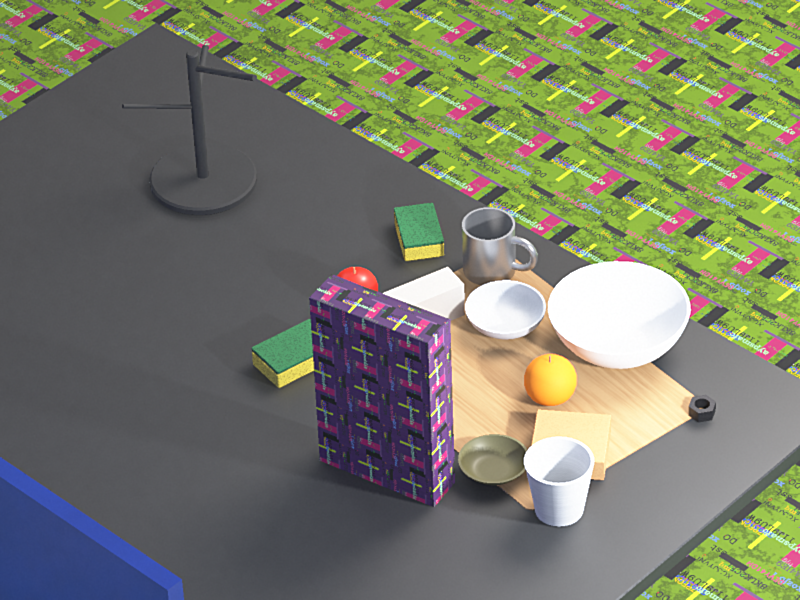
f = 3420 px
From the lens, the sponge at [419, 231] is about 15.5 feet away.
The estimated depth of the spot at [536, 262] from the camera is 15.2 feet.
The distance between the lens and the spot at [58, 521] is 11.6 feet.
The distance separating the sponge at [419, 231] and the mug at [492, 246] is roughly 0.5 feet.
